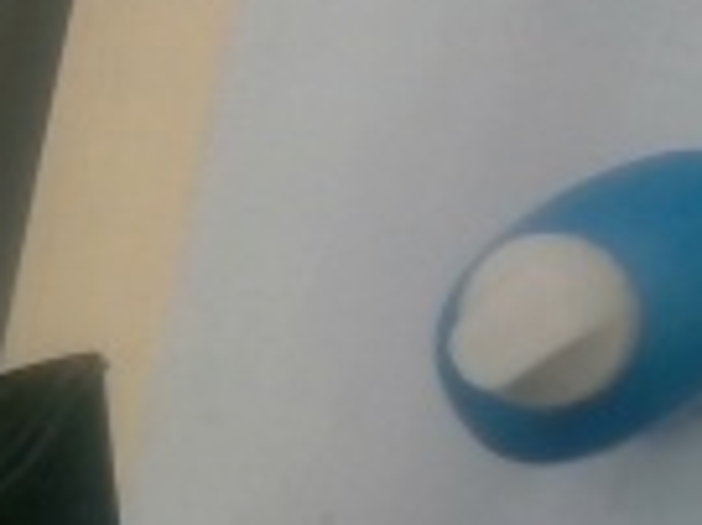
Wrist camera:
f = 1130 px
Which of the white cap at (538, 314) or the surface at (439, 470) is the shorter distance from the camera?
The white cap at (538, 314)
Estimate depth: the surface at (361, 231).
43.7 centimeters
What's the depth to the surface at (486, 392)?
21.4 centimeters
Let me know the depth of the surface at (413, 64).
43.2 centimeters
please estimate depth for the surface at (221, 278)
46.1 centimeters
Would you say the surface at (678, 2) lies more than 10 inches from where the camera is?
Yes
